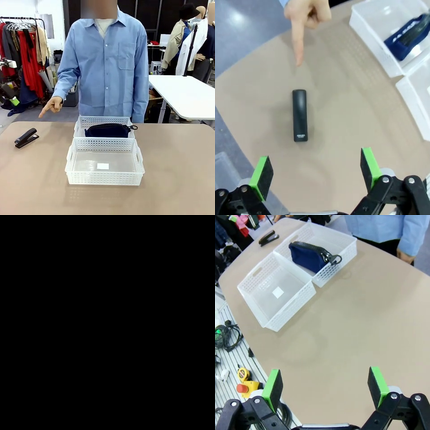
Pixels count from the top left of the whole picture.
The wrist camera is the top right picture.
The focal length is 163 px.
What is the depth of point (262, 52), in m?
0.389
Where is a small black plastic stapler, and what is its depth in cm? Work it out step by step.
Position in the image: (299, 116)
Opposite edges: (299, 89), (300, 141)
Size in the image = sqrt((300 - 299)^2 + (141 - 89)^2) = 52 px
Real size: about 11.0 cm
Depth = focal length * real size / size in the image = 163 * 11.0 / 52 = 34.5 cm
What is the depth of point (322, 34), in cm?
39.6
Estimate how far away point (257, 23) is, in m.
1.353
